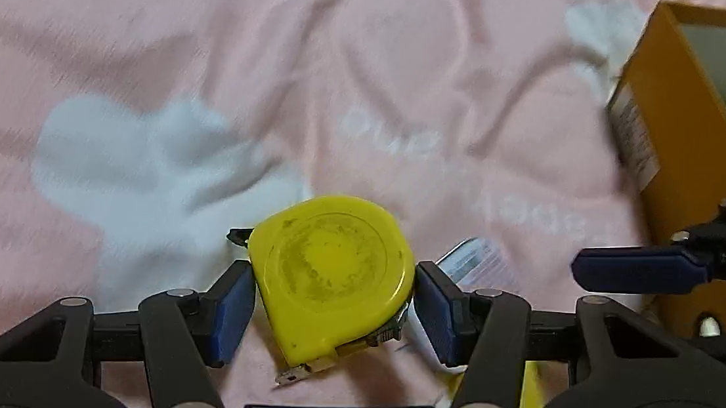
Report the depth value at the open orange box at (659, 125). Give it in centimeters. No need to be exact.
It's about 25 cm away.
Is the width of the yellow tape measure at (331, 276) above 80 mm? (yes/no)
No
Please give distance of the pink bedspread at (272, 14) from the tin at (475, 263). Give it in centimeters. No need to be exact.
Somewhere around 16 cm.
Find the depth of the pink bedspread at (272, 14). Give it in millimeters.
Its depth is about 243 mm.
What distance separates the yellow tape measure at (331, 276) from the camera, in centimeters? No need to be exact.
The depth is 14 cm.
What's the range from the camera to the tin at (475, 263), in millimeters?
Roughly 217 mm from the viewpoint.
